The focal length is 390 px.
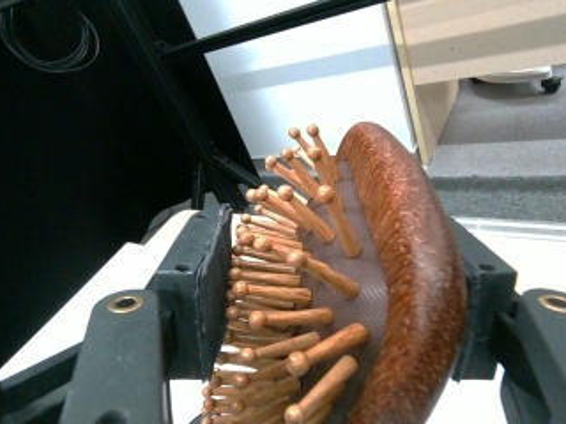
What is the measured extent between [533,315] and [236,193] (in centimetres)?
152.7

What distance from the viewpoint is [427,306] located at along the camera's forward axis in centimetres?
6.6

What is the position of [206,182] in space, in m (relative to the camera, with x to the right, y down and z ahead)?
(-0.302, -0.115, 1.517)

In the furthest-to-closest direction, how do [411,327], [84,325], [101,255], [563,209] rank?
[101,255]
[563,209]
[84,325]
[411,327]

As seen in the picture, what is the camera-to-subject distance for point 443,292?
2.61 inches

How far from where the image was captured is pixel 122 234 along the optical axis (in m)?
1.446

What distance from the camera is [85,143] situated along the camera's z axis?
1292mm

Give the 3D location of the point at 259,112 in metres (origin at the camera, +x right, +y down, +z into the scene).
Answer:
(-0.099, -0.417, 1.606)

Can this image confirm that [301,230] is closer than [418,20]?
Yes

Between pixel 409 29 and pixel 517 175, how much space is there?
58.0cm

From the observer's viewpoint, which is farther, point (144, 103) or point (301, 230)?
point (144, 103)

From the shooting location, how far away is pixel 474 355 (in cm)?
8.0

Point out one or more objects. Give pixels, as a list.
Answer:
- wooden paddle hairbrush (372, 285)

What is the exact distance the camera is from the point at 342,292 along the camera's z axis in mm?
84

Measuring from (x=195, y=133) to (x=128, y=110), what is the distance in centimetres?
24.5

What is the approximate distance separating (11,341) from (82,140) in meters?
0.665

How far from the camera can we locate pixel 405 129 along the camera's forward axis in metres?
1.362

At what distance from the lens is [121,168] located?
1397mm
